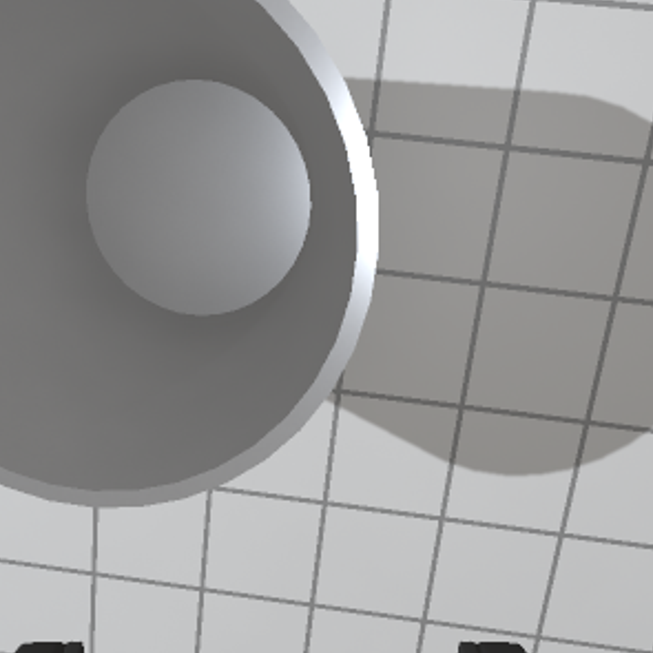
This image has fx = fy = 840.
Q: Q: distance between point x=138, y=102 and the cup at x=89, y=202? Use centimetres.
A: 2.7
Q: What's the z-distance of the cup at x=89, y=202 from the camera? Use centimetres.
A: 20.9
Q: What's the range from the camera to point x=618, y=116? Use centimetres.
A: 20.3
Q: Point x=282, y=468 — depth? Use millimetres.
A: 225
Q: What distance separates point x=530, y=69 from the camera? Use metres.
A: 0.202
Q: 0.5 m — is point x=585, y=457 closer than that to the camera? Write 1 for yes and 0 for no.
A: 1
